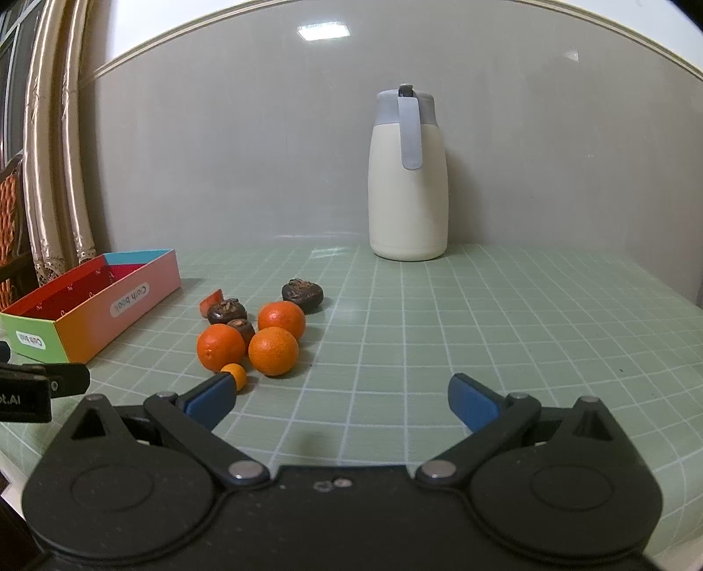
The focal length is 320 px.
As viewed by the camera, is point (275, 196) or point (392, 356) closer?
point (392, 356)

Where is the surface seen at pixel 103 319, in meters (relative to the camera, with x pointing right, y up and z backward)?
(-0.266, -0.024, -0.292)

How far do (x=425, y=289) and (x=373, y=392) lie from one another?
205 millimetres

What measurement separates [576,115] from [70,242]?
1.274m

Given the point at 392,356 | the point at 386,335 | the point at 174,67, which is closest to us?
the point at 392,356

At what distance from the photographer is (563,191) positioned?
519 mm

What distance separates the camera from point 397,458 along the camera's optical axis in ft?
0.557

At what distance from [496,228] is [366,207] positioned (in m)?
0.259

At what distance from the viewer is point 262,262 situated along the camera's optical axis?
1.772 ft

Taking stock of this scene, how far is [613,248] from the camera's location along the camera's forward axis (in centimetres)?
53.0

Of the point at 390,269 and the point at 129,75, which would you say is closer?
the point at 390,269

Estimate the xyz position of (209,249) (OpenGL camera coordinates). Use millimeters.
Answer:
(-285, 104, -651)

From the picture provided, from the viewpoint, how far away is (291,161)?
0.601 metres

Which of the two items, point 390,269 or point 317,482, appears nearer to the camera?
point 317,482

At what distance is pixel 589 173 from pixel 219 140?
0.780 metres

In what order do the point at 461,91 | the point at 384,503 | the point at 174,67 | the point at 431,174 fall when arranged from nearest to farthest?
the point at 384,503 → the point at 431,174 → the point at 461,91 → the point at 174,67

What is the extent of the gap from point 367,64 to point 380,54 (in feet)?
0.109

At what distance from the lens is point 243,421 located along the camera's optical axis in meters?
0.204

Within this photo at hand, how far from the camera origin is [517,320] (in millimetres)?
311

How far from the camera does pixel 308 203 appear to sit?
0.628 meters

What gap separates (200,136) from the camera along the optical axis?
60.6cm

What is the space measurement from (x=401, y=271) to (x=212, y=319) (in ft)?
0.879

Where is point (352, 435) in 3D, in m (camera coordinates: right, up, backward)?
(0.006, -0.085, -0.191)
